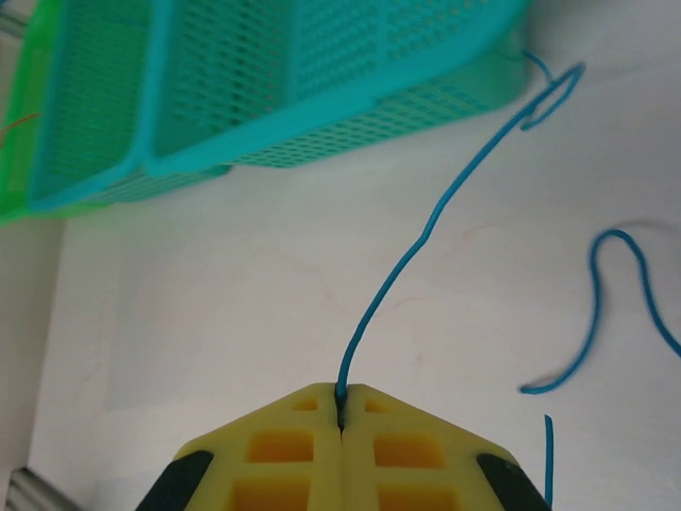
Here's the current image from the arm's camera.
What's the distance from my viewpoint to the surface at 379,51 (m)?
0.297
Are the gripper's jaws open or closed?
Closed, pinching a wire
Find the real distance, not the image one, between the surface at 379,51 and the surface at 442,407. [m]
0.240
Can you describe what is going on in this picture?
A yellow gripper is holding the end of a thin blue wire over a pale, flat surface. More blue wire lies to the right, and there are teal and green plastic baskets at the upper left.
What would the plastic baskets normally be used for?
They are normally used for storing and sorting small items.
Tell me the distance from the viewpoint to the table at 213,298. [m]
0.385
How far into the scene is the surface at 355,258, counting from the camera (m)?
0.285
